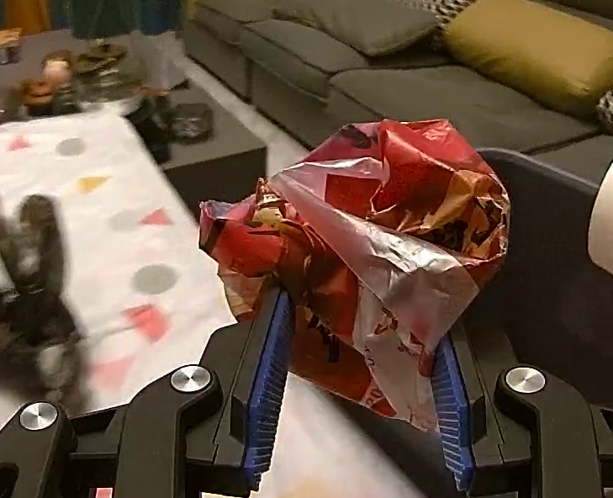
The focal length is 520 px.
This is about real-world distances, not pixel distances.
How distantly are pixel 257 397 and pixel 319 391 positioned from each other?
201 millimetres

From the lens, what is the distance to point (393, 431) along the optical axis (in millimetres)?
238

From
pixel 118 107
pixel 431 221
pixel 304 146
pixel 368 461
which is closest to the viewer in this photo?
pixel 431 221

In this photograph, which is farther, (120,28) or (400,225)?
(120,28)

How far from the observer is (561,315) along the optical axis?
0.378 m

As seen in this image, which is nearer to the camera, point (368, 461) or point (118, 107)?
point (368, 461)

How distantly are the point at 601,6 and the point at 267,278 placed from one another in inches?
70.56

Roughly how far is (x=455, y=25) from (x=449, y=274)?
1.763 meters

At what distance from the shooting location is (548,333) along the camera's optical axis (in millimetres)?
393

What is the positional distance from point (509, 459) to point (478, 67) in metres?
1.700

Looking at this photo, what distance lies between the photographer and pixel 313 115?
1654 millimetres

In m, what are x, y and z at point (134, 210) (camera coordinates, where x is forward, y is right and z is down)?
(0.403, -0.141, -0.027)

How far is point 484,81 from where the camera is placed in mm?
1539

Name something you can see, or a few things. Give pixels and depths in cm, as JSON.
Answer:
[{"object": "grey sofa", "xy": [452, 103], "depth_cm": 131.8}, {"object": "patterned tablecloth", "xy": [129, 214], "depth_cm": 39.8}, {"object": "dark grey trash bin", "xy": [568, 287], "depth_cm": 36.6}, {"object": "crumpled red plastic wrapper", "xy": [373, 228], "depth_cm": 10.1}]

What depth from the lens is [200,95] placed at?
47.58 inches

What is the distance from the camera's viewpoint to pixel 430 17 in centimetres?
163.3

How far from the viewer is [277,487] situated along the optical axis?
0.752 feet

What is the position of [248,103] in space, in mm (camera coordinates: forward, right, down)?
(2137, -256, -616)
